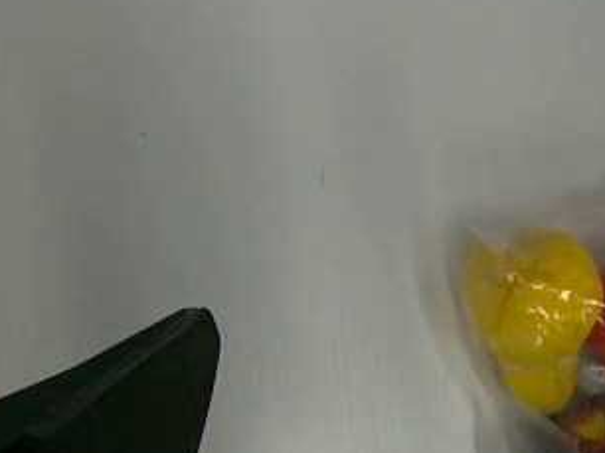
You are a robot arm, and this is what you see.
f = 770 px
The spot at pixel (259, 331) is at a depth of 15 inches.
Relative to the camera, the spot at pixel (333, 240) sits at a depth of 15 inches.
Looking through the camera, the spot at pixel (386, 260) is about 15 inches away.
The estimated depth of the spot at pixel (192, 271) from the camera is 15 inches.
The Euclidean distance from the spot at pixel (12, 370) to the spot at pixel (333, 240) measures 6 inches.
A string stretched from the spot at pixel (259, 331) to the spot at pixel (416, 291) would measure 3 inches.
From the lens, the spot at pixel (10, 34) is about 15 inches away.
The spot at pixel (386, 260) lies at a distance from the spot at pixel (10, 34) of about 8 inches.
